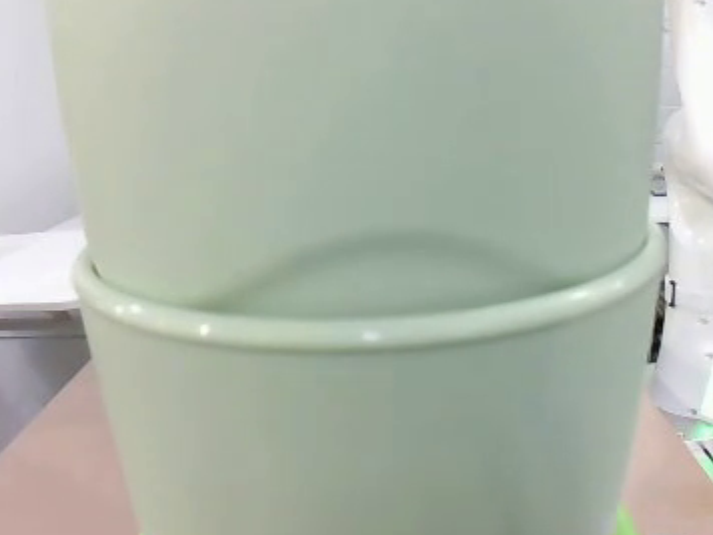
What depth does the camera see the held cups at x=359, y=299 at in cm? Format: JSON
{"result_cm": 6.8}

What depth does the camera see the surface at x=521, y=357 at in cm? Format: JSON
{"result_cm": 7.1}

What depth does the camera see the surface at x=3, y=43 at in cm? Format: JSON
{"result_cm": 216.2}

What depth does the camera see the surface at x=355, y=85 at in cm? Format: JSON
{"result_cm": 6.2}

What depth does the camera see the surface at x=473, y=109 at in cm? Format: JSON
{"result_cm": 6.4}

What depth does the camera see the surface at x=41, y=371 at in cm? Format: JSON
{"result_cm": 240.5}

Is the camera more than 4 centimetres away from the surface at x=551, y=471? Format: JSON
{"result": true}

